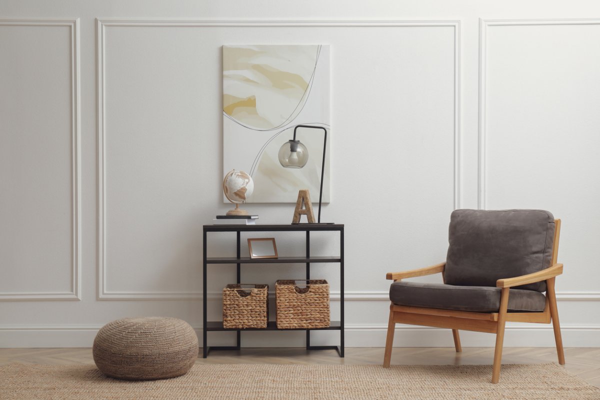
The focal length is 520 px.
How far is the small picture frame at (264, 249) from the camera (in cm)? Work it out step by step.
Edges: (248, 248), (276, 248)
Actual size ~ 18.0 cm
Apparent size = 276 - 248 = 28 px
Depth = focal length * actual size / apparent size = 520 * 18.0 / 28 = 334.3 cm
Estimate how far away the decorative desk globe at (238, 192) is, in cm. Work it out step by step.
Edges: (238, 170), (238, 215)
Actual size ~ 28.5 cm
Apparent size = 215 - 170 = 45 px
Depth = focal length * actual size / apparent size = 520 * 28.5 / 45 = 329.3 cm
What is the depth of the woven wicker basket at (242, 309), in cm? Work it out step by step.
Edges: (222, 306), (268, 306)
Actual size ~ 27.7 cm
Apparent size = 268 - 222 = 46 px
Depth = focal length * actual size / apparent size = 520 * 27.7 / 46 = 313.1 cm
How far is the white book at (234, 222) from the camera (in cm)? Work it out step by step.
Edges: (212, 221), (256, 221)
Actual size ~ 27.5 cm
Apparent size = 256 - 212 = 44 px
Depth = focal length * actual size / apparent size = 520 * 27.5 / 44 = 325.0 cm
